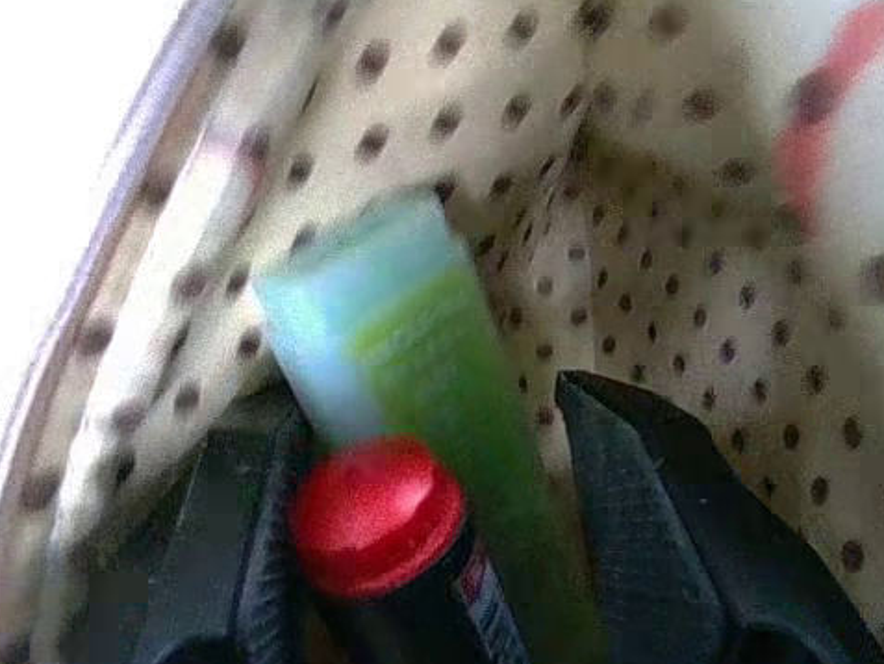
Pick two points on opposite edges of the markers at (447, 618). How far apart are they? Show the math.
True size ≈ 1.8 cm
Edge pixels: (354, 659), (503, 595)
Size in the image = √((503 - 354)² + (659 - 595)²) = 162 px
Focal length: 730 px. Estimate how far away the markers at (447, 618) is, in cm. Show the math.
Distance = focal length · true size / size in the image = 730 · 1.8 / 162 = 8.1 cm
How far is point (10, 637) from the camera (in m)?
0.068
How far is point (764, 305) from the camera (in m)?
0.100
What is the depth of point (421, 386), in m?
0.088
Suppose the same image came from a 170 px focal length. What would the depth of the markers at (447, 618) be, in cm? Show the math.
Distance = focal length · true size / size in the image = 170 · 1.8 / 162 = 1.9 cm
